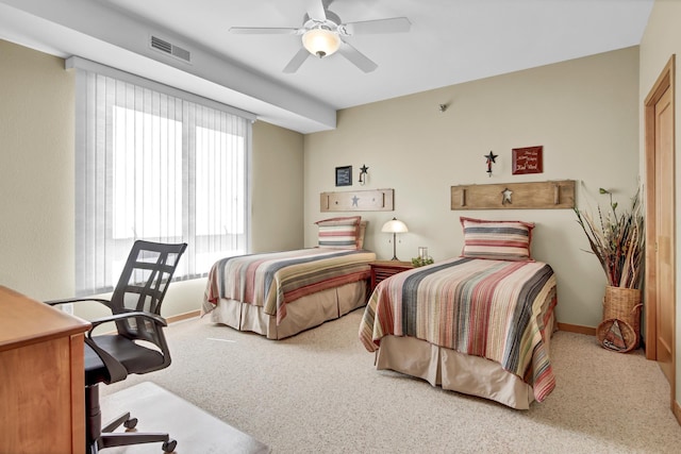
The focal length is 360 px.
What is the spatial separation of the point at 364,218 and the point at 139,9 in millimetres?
3401

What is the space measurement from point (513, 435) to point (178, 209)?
11.8 feet

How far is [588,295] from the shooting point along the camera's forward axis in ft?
11.7

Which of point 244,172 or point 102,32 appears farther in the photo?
point 244,172

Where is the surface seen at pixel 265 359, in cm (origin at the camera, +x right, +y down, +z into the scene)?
(-60, 107, 292)

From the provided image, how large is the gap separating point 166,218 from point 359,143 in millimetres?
2736

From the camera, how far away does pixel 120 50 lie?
2.92 m

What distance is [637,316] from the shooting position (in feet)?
10.2

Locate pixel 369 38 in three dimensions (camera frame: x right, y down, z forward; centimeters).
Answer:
(26, -169, 326)

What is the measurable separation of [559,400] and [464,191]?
8.19 ft

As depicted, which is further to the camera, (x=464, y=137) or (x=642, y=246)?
(x=464, y=137)

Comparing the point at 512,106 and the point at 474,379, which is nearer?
the point at 474,379

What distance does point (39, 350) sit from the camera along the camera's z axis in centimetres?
112

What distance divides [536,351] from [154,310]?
2126 mm

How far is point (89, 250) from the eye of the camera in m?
3.27

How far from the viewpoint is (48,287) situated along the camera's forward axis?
311 cm

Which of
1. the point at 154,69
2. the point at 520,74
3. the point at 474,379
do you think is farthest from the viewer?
the point at 520,74

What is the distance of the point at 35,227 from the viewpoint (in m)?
3.02

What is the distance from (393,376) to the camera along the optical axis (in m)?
2.60

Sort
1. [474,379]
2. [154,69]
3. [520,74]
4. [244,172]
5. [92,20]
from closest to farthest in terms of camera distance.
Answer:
[474,379] → [92,20] → [154,69] → [520,74] → [244,172]

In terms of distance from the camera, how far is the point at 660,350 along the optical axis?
275cm

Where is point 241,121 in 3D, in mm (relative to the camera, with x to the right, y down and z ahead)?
(-1284, -1359, 4680)

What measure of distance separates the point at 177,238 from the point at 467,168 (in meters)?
3.39
